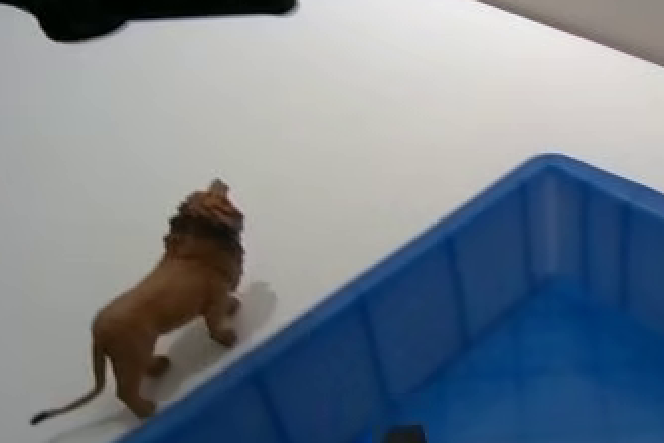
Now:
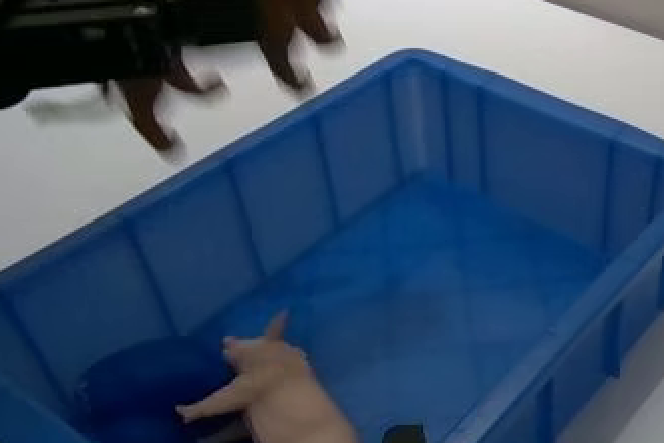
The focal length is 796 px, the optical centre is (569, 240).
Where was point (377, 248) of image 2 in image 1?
[508, 371]
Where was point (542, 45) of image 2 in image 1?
out of view
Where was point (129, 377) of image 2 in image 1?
out of view
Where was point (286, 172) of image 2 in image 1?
[418, 297]
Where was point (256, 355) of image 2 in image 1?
out of view
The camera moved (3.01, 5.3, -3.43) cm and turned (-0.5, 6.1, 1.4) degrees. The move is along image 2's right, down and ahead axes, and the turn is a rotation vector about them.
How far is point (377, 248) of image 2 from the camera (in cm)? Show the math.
Same point in image 1: (508, 371)
Lens distortion: small
Without the rotation = (508, 371) rotated by (0.5, -6.1, -1.4) degrees = (425, 368)
Disparity in y = 368 - 248 = 120 px
Pixels from centre = 368 - 240 = 128 px
Depth = (focal length × move down - pixels from centre × move ahead) / disparity = (796 × 5.3 - 128 × (-3.43)) / 120 = (4218.8 - (-439.04)) / 120 = 4657.84 / 120 = 38.8 cm
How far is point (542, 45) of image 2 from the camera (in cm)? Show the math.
Same point in image 1: out of view, so can't triangulate
Depth by eye ≈ 55.9 cm
